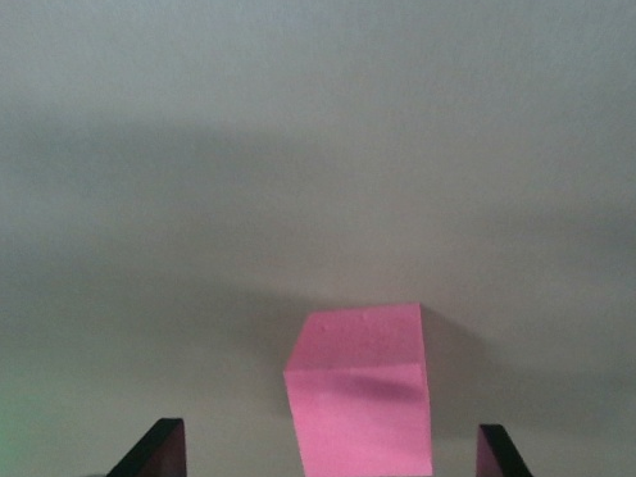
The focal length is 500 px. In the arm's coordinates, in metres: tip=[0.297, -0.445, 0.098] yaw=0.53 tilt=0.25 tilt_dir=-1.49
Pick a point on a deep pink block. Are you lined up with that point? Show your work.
Deep pink block: pixel (354, 371)
Going straight down, the gripper lands at: (349, 376)
Gap right in the picture ≈ 0.002 m
Gap up in the picture ≈ 0.003 m
Picture right, in the arm's axes = (cos(yaw), sin(yaw)) = (cos(0.53), sin(0.53)) = (0.863, 0.506)
Picture up, in the arm's axes = (-sin(yaw), cos(yaw)) = (-0.506, 0.863)
Move = gap right × picture right + gap up × picture up = 0.002 × (0.863, 0.506) + 0.003 × (-0.506, 0.863) = (0.000, 0.004) m
Goal = tip + move = (0.297, -0.445) + (0.000, 0.004) = (0.297, -0.441) m
Length of the move = √(0.000² + 0.004²) = 0.004 m
Lined up (within 0.02 m)? 0.004 < 0.02, so yes
